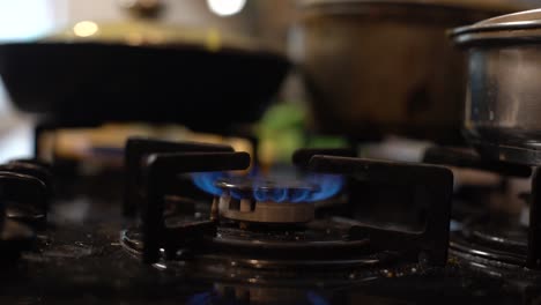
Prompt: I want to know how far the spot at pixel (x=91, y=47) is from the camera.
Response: 856 mm

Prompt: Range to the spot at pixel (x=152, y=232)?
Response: 553 mm

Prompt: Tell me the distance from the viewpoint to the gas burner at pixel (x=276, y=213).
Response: 592 mm

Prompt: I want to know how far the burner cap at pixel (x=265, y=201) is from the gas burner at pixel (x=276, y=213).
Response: 9 mm

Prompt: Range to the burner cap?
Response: 594 mm

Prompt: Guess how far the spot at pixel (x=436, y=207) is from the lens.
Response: 576 mm

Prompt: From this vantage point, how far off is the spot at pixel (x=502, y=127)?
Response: 622 mm

